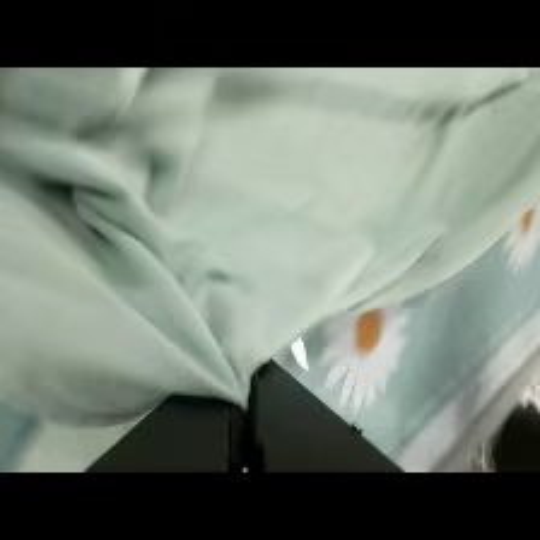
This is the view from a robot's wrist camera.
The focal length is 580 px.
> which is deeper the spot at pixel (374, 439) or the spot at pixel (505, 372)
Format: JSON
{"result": "spot at pixel (505, 372)"}
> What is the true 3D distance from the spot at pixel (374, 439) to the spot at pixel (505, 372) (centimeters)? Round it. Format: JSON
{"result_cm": 26}
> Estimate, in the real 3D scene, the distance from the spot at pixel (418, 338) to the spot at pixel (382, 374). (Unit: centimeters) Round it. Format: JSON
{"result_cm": 6}
